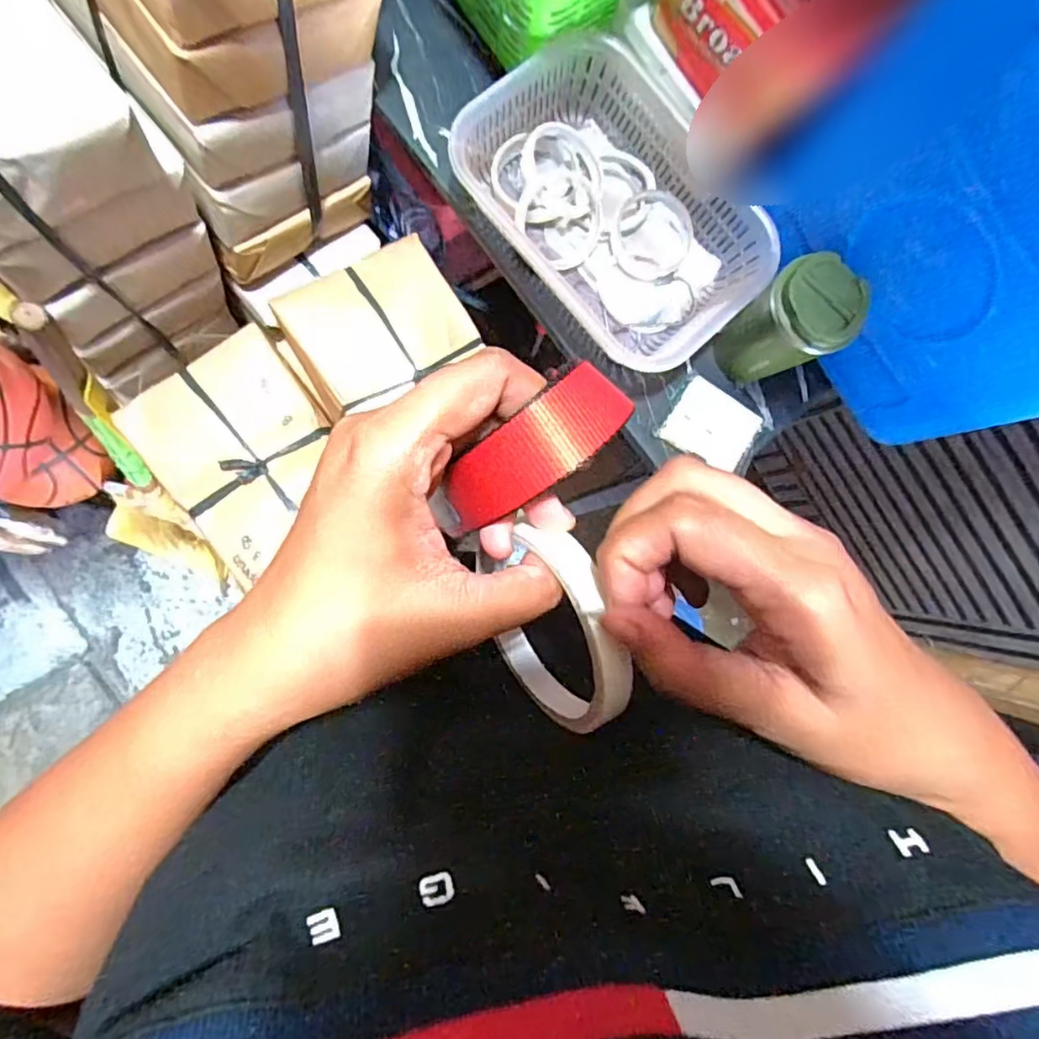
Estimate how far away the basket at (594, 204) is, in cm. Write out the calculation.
Edge pixels: (503, 77), (718, 333)
Actual size ≈ 32.8 cm
Apparent size = sqrt((718 - 503)^2 + (333 - 77)^2) = 334 px
Focal length ≈ 610 px
Distance from the camera = focal length * actual size / apparent size = 610 * 32.8 / 334 = 59.9 cm
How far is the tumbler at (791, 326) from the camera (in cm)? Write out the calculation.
Edge pixels: (733, 382), (849, 266)
Actual size ≈ 15.8 cm
Apparent size = sqrt((849 - 733)^2 + (382 - 266)^2) = 164 px
Distance from the camera = focal length * actual size / apparent size = 610 * 15.8 / 164 = 58.8 cm
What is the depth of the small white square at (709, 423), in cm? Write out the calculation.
Edge pixels: (673, 405), (750, 455)
Actual size ≈ 9.4 cm
Apparent size = sqrt((750 - 673)^2 + (455 - 405)^2) = 92 px
Distance from the camera = focal length * actual size / apparent size = 610 * 9.4 / 92 = 62.3 cm
